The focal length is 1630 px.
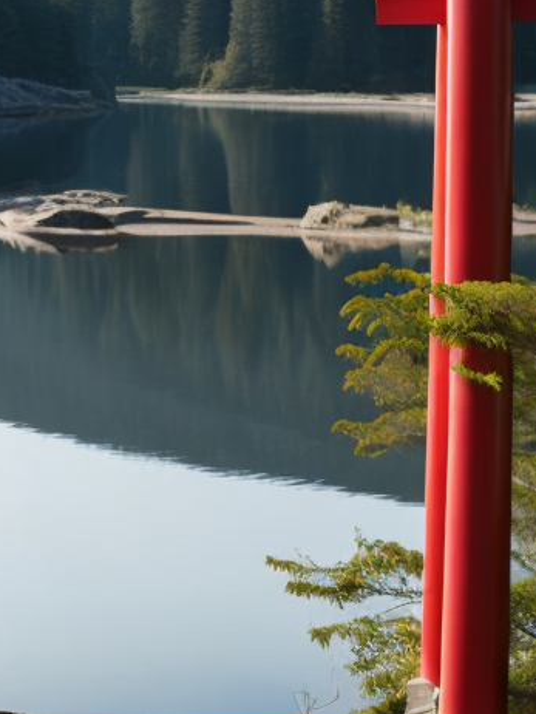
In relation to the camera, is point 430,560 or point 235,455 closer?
point 430,560

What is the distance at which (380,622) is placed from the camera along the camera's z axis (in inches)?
252

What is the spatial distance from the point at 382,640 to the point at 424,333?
1411 millimetres

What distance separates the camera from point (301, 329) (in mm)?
18115

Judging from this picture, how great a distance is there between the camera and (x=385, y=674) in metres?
5.99

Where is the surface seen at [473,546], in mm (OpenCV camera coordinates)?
(620, 571, 5040)

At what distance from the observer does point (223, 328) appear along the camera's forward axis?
18217 millimetres

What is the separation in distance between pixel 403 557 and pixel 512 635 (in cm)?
50

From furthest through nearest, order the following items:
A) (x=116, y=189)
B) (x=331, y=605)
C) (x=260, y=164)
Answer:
(x=260, y=164), (x=116, y=189), (x=331, y=605)

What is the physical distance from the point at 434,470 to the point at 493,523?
0.60 m

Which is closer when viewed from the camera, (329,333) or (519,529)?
(519,529)

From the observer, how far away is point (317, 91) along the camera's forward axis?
257 feet

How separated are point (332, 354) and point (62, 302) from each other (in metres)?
4.05

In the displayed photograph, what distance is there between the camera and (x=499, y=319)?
463 centimetres

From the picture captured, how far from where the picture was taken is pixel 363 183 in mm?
34676

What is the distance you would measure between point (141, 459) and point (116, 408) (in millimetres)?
2106

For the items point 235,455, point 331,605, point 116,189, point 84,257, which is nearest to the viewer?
point 331,605

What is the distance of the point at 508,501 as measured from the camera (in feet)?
16.6

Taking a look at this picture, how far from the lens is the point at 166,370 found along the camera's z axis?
1605 cm

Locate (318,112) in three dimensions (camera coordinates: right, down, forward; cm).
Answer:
(208, -996, 6603)

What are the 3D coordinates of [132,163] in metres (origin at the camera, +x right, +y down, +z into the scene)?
(-3.29, -4.71, 39.22)

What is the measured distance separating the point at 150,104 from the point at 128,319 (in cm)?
5615

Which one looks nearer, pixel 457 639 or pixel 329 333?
pixel 457 639
